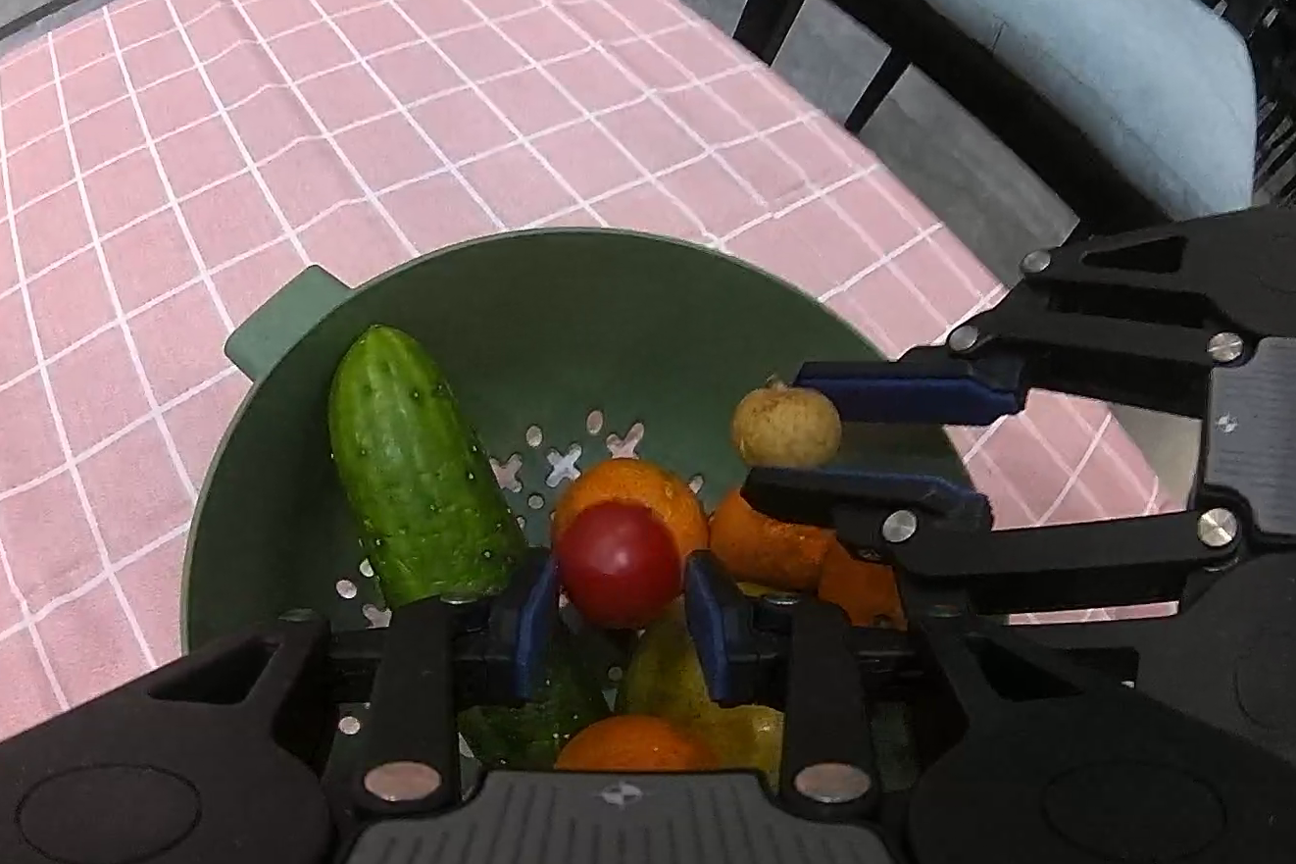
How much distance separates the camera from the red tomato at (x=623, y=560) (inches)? 5.8 inches
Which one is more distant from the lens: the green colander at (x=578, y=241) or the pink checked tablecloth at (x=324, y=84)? The pink checked tablecloth
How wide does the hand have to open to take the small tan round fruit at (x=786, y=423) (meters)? 0.027 meters
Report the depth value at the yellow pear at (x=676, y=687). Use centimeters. 16.5 centimeters
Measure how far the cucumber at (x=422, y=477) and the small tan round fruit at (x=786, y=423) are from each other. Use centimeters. 8.6 centimeters
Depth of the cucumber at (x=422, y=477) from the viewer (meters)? 0.159 meters
